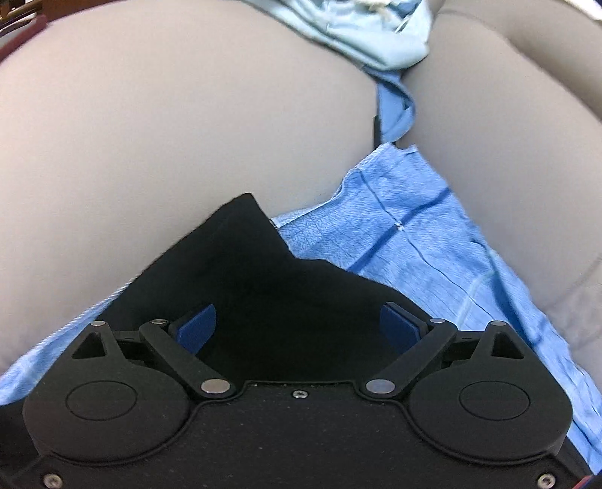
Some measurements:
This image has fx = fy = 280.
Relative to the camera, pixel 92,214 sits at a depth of 134 millimeters.
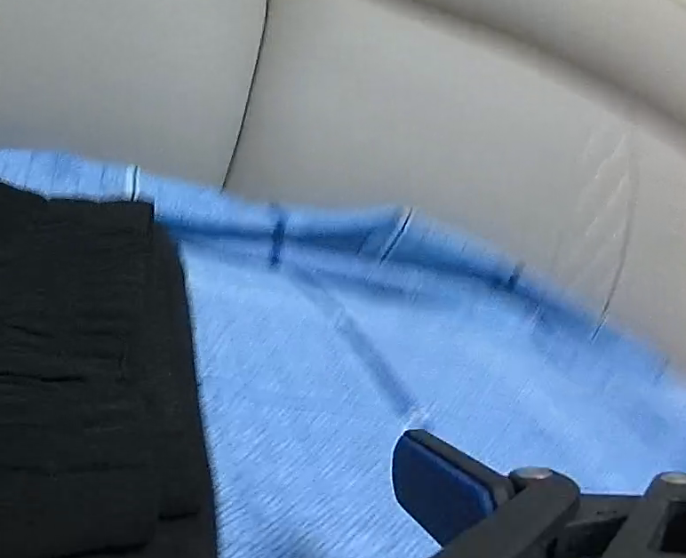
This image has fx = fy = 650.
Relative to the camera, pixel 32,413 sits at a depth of 145 millimeters.
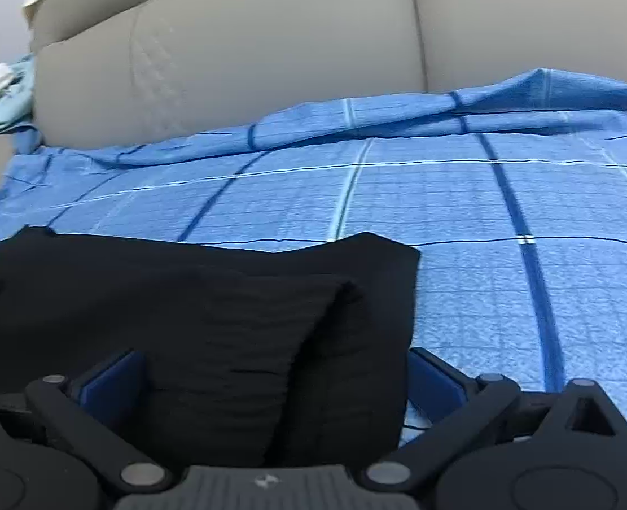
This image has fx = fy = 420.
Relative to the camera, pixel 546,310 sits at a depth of 159 millimeters.
